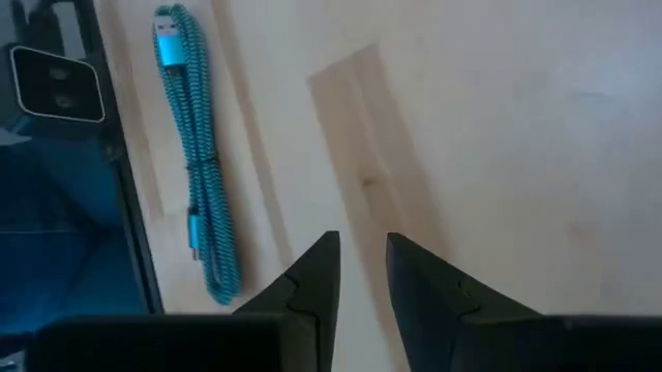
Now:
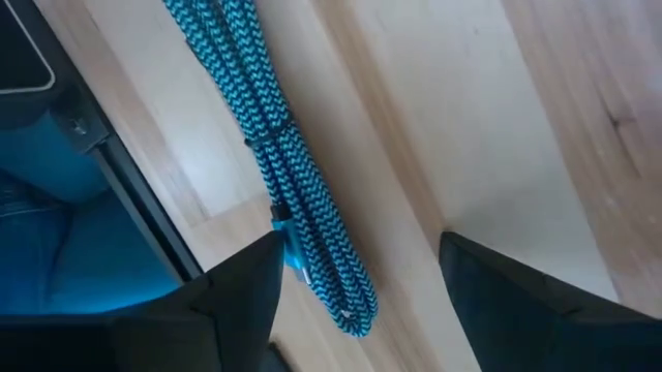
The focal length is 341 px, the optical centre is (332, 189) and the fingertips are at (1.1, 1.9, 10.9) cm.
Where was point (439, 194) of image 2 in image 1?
[284, 219]
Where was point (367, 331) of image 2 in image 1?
[228, 301]
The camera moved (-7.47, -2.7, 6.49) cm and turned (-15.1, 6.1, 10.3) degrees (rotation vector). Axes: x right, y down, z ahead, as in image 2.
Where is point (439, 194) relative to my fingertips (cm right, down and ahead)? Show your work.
Match in image 1: (284, 219)
Lens distortion: small
Corrected for the turn = (284, 219) rotated by (15.1, -6.1, -10.3) degrees = (244, 140)
Parallax in x = 244 - 439 = -195 px
Pixels from centre = 244 - 332 = -88 px
Depth = (focal length * move right - pixels from centre * move ahead) / parallax = (341 * (-7.47) - (-88) * 6.49) / (-195) = (-2547.27 - (-571.12)) / (-195) = -1976.15 / (-195) = 10.1 cm
Right of the camera = (x - centre x) * depth / focal length = (439 - 332) * 10.1 / 341 = 3.2 cm
Down from the camera = (y - centre y) * depth / focal length = (194 - 189) * 10.1 / 341 = 0.1 cm
Offset = (right, down, depth) - fingertips = (3.2, 0.1, 10.1) - (1.1, 1.9, 10.9) = (2.1, -1.8, -0.8) cm
Is that point where the fingertips would close? no
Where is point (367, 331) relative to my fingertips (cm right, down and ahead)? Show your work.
Match in image 1: (228, 301)
Lens distortion: small
Corrected for the turn = (228, 301) rotated by (15.1, -6.1, -10.3) degrees = (208, 229)
Parallax in x = 208 - 367 = -159 px
Pixels from centre = 208 - 332 = -124 px
Depth = (focal length * move right - pixels from centre * move ahead) / parallax = (341 * (-7.47) - (-124) * 6.49) / (-159) = (-2547.27 - (-804.76)) / (-159) = -1742.51 / (-159) = 11.0 cm
Right of the camera = (x - centre x) * depth / focal length = (367 - 332) * 11.0 / 341 = 1.1 cm
Down from the camera = (y - centre y) * depth / focal length = (331 - 189) * 11.0 / 341 = 4.6 cm
Offset = (right, down, depth) - fingertips = (1.1, 4.6, 11.0) - (1.1, 1.9, 10.9) = (0.0, 2.7, 0.1) cm
Is that point where the fingertips would close? no
